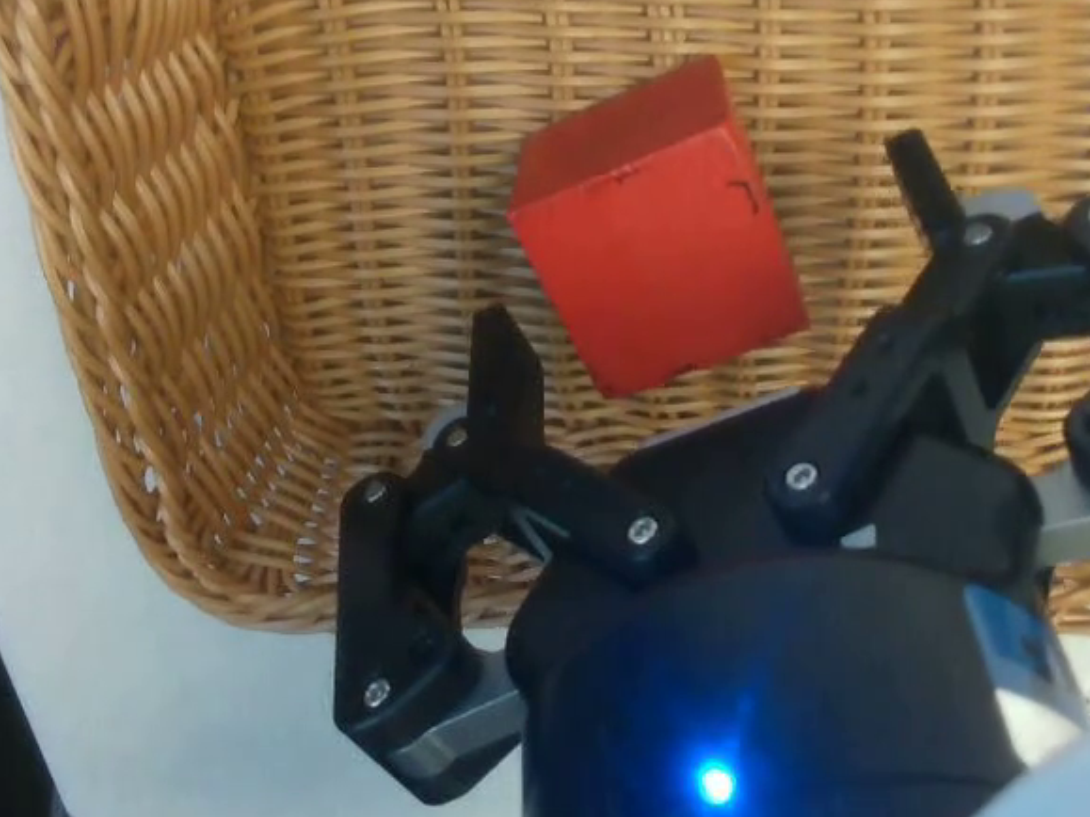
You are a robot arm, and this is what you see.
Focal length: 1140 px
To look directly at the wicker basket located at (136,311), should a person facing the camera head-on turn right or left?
Right

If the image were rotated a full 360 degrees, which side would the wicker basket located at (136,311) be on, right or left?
Left

